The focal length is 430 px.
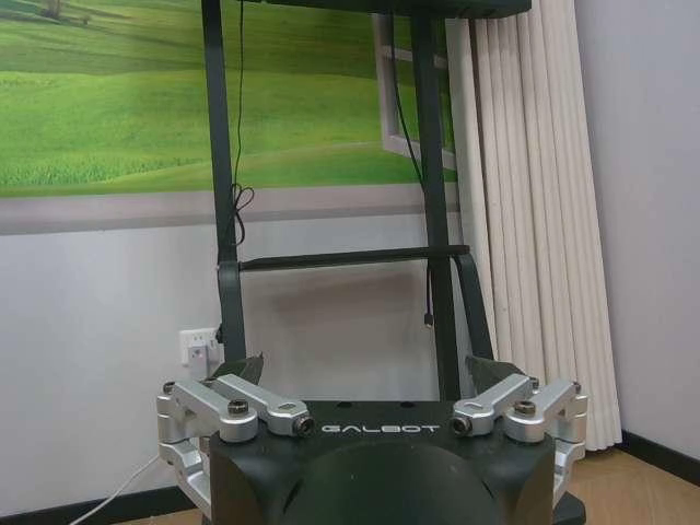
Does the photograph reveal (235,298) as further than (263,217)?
No

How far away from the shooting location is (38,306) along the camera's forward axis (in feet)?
3.19

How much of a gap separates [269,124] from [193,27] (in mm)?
298

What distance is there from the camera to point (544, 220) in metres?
1.12

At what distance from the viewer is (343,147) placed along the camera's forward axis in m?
1.14

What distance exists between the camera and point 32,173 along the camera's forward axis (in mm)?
971

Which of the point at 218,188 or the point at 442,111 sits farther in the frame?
the point at 442,111

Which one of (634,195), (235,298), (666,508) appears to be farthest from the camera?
(634,195)

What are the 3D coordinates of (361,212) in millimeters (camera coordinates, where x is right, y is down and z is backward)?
(44, -142, -1149)

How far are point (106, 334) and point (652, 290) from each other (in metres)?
1.33

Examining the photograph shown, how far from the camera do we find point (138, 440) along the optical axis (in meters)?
1.01

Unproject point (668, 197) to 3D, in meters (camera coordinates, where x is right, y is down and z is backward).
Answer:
(0.761, -0.161, -0.996)

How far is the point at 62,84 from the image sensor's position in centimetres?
98.9

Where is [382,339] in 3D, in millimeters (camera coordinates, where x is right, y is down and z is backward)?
(100, 200, -1158)

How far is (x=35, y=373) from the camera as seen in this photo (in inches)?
38.11

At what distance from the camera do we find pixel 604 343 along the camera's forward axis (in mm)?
1143

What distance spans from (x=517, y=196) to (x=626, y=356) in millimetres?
524

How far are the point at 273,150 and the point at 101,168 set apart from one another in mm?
411

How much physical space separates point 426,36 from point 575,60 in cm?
42.7

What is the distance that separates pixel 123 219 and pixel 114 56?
39.2 cm

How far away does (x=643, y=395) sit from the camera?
110.1 cm

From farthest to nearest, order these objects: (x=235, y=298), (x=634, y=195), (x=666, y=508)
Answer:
1. (x=634, y=195)
2. (x=666, y=508)
3. (x=235, y=298)

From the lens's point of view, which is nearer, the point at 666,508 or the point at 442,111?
the point at 666,508
